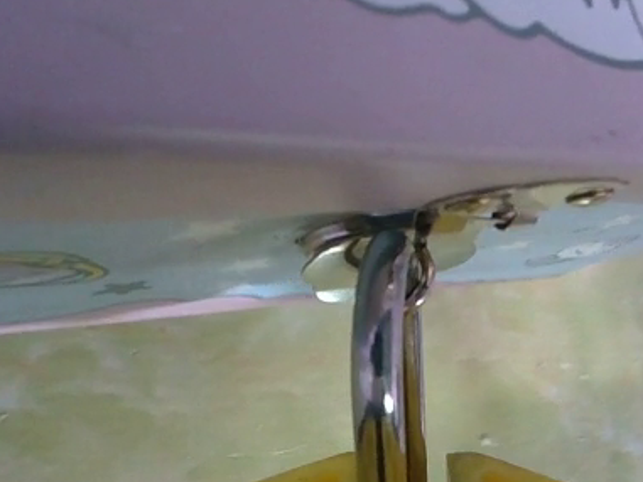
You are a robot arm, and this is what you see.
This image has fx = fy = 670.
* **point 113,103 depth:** 3.6cm
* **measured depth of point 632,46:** 5.7cm
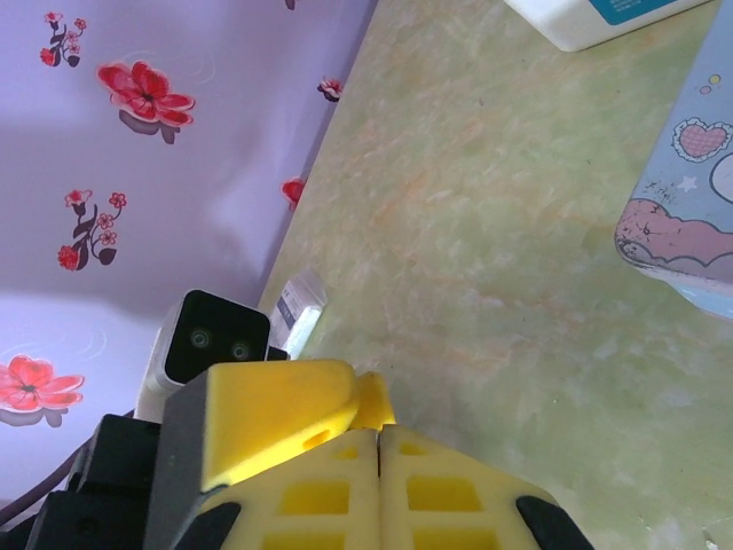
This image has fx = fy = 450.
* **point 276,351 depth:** 20.8cm
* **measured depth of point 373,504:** 6.3cm
